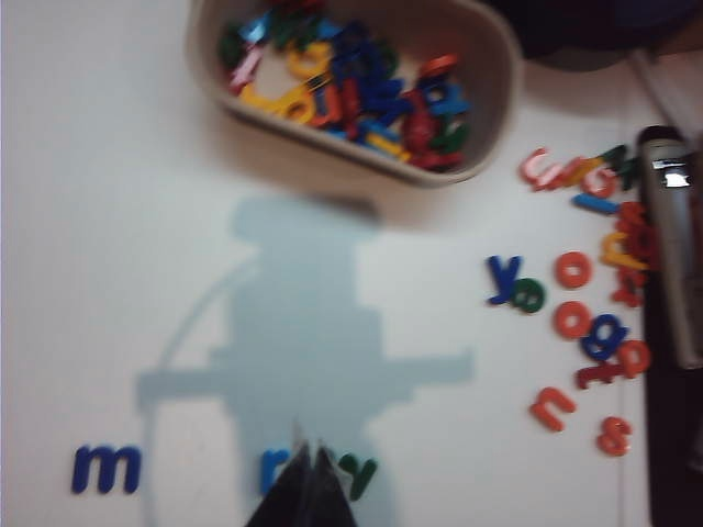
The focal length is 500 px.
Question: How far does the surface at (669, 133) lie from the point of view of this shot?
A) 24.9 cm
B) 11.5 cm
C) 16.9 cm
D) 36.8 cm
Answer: D)

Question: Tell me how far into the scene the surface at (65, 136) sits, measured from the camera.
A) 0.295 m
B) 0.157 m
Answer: A)

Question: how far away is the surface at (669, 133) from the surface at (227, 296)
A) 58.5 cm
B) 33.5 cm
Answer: B)

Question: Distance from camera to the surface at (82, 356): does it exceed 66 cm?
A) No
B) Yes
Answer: A)

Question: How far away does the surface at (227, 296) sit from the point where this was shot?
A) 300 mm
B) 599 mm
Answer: A)

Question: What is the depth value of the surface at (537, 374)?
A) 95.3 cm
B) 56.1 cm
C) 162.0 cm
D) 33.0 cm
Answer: D)

